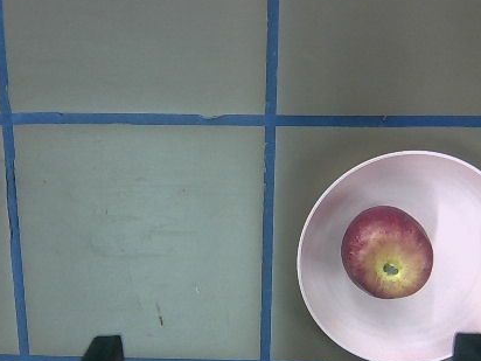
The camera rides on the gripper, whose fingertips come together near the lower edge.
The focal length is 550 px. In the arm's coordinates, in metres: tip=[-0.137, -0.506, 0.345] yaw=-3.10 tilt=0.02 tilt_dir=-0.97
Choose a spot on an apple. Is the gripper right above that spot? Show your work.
Apple: pixel (387, 248)
Going straight down, the gripper lands at: (273, 186)
Gap right in the picture ≈ 0.088 m
Gap up in the picture ≈ -0.041 m
Picture right, in the arm's axes = (cos(yaw), sin(yaw)) = (cos(-3.10), sin(-3.10)) = (-0.999, -0.042)
Picture up, in the arm's axes = (-sin(yaw), cos(yaw)) = (0.042, -0.999)
Move = gap right × picture right + gap up × picture up = 0.088 × (-0.999, -0.042) + (-0.041) × (0.042, -0.999) = (-0.090, 0.037) m
Goal = tip + move = (-0.137, -0.506) + (-0.090, 0.037) = (-0.227, -0.469) m
Distance to move = √((-0.090)² + 0.037²) = 0.097 m
Lined up (within 0.02 m)? 0.097 ≥ 0.02, so no
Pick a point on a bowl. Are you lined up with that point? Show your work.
Bowl: pixel (465, 213)
Going straight down, the gripper lands at: (273, 186)
Gap right in the picture ≈ 0.171 m
Gap up in the picture ≈ -0.026 m
Picture right, in the arm's axes = (cos(yaw), sin(yaw)) = (cos(-3.10), sin(-3.10)) = (-0.999, -0.042)
Picture up, in the arm's axes = (-sin(yaw), cos(yaw)) = (0.042, -0.999)
Move = gap right × picture right + gap up × picture up = 0.171 × (-0.999, -0.042) + (-0.026) × (0.042, -0.999) = (-0.172, 0.019) m
Goal = tip + move = (-0.137, -0.506) + (-0.172, 0.019) = (-0.309, -0.487) m
Distance to move = √((-0.172)² + 0.019²) = 0.173 m
Lined up (within 0.02 m)? 0.173 ≥ 0.02, so no
